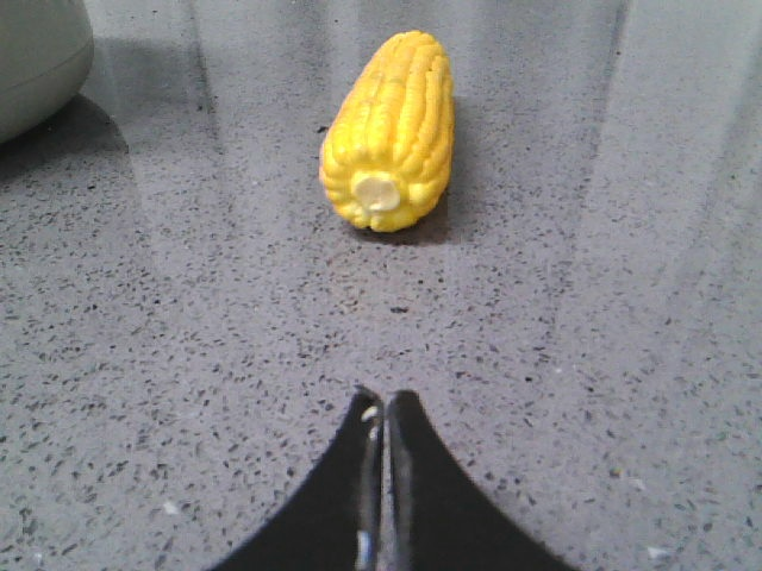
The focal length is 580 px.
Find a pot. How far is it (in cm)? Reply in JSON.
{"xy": [36, 61], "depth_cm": 28.3}
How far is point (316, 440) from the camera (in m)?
0.161
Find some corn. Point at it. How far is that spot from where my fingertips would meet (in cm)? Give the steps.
Where the fingertips would meet: at (389, 431), depth ≈ 11.7 cm
Corn: at (392, 132), depth ≈ 21.5 cm
Forward = object depth − fingertip depth = 21.5 − 11.7 = 9.8 cm
Right of the fingertips ≈ 0.2 cm
Down from the fingertips ≈ -8.4 cm
Straight-line distance = √(forward² + right² + down²) = √(9.8² + 0.2² + (-8.4)²) = 12.9 cm
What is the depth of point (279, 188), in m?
0.272
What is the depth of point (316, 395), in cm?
17.4
